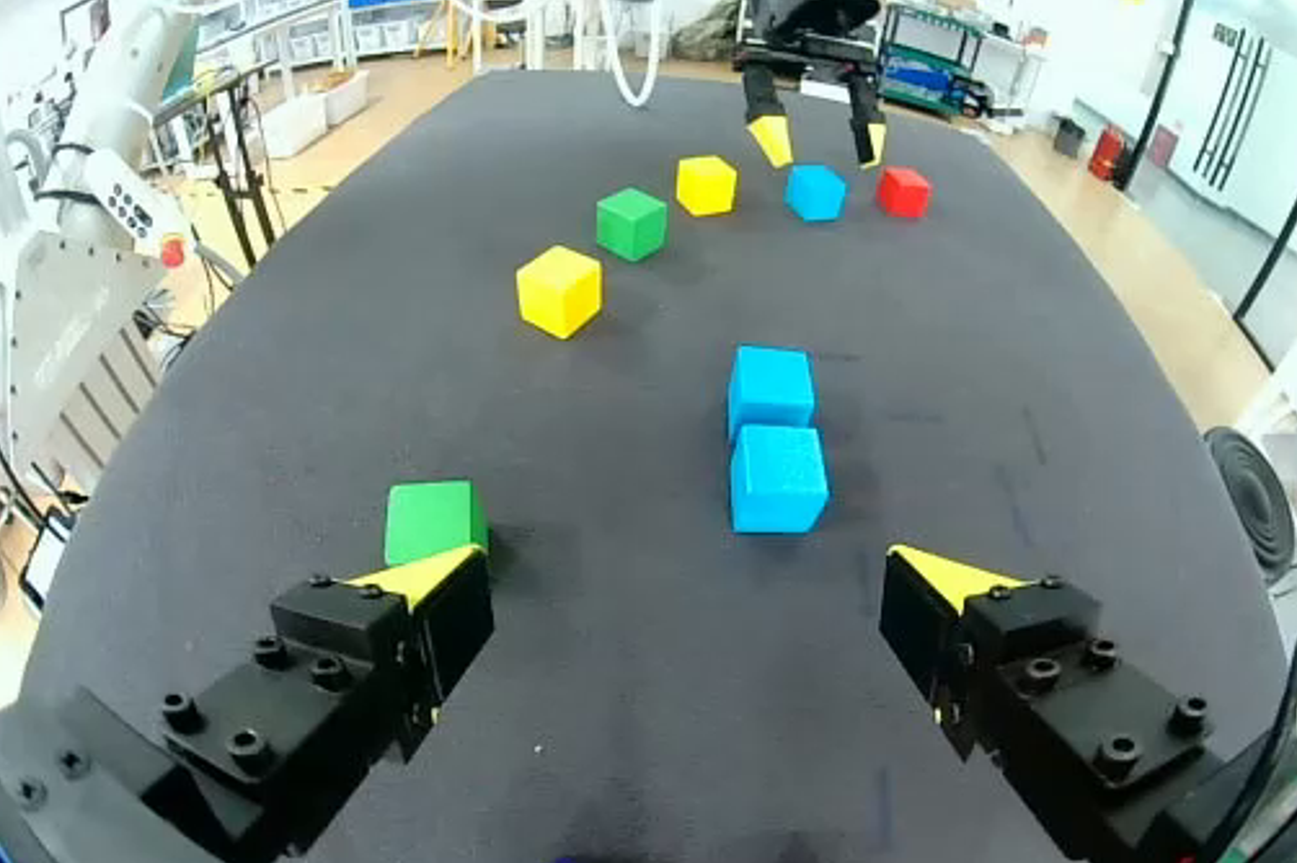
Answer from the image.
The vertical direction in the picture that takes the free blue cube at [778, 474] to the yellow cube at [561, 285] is up.
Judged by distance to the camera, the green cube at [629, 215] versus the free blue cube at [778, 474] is farther.
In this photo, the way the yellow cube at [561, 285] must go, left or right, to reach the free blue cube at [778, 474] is right.
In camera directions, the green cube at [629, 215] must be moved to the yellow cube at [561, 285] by 1 inch to the left, 2 inches down and 2 inches back.
